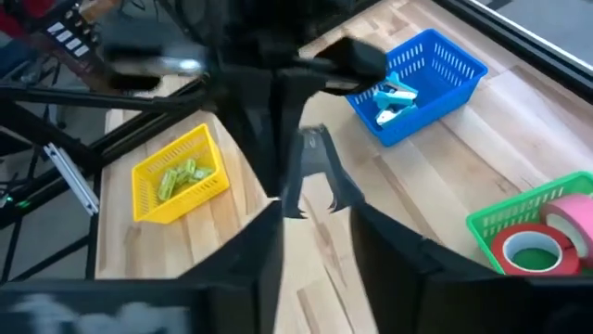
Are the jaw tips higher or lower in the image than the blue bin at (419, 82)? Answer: lower
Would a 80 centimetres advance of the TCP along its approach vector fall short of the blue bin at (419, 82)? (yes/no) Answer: no
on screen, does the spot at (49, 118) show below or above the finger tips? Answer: above
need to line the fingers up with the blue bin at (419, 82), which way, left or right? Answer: right
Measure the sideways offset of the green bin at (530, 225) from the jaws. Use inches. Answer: 8.3 inches right
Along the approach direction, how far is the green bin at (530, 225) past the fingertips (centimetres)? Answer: 14.8 centimetres
